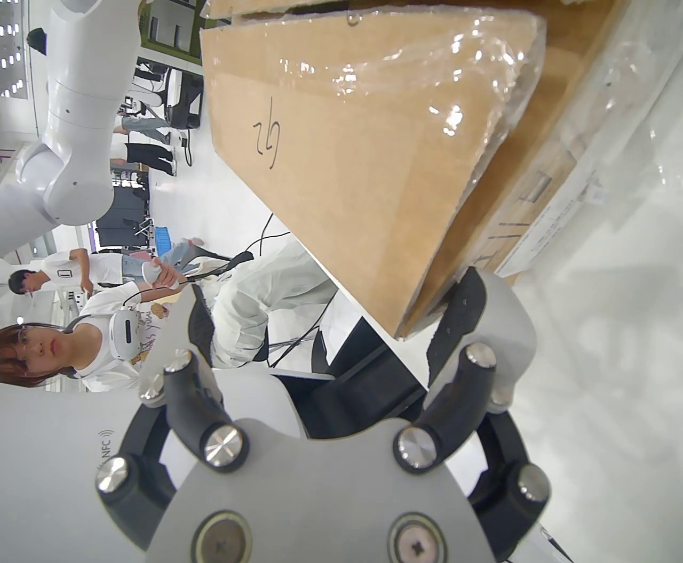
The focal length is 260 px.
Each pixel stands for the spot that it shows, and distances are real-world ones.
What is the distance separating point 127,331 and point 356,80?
101.9 centimetres

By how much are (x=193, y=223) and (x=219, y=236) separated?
0.945 m

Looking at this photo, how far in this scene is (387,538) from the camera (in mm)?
47

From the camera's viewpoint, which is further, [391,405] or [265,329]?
[265,329]

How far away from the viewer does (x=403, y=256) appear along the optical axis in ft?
0.358

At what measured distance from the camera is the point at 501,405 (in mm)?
71

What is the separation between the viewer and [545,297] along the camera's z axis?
0.201 meters

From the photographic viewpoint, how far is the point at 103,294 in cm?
88.2

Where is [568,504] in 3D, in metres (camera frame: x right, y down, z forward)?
(0.214, 0.209, 0.195)

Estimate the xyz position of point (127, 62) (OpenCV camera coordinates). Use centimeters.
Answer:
(-25.8, -26.8, 29.9)

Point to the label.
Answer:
(565, 208)

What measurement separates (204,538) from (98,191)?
525 millimetres

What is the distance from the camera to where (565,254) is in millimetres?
185

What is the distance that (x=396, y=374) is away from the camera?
2.246ft

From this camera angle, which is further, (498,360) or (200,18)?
(200,18)

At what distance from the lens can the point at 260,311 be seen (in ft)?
2.625

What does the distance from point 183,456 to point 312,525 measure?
293mm

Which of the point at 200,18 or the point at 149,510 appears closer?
the point at 149,510
